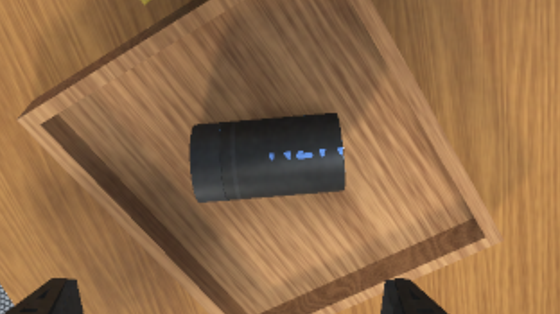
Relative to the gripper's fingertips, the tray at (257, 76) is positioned 0 cm to the right, 2 cm up and 10 cm forward.
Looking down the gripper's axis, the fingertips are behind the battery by 7 cm.
